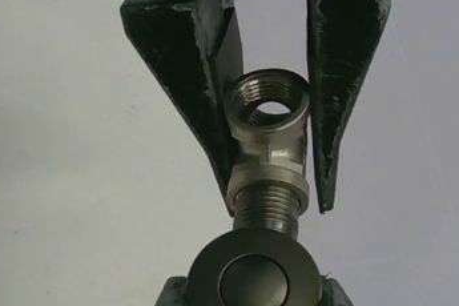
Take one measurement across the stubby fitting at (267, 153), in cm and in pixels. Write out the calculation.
Actual size ≈ 2.0 cm
Edges: (240, 153), (305, 153)
Size in pixels = 305 − 240 = 65 px
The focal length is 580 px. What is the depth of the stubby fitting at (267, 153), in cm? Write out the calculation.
Depth = focal length × actual size / size in pixels = 580 × 2.0 / 65 = 17.8 cm
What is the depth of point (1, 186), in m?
0.35
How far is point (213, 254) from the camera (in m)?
0.13
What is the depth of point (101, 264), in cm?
42.0
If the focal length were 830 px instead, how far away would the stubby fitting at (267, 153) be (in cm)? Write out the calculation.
Depth = focal length × actual size / size in pixels = 830 × 2.0 / 65 = 25.5 cm
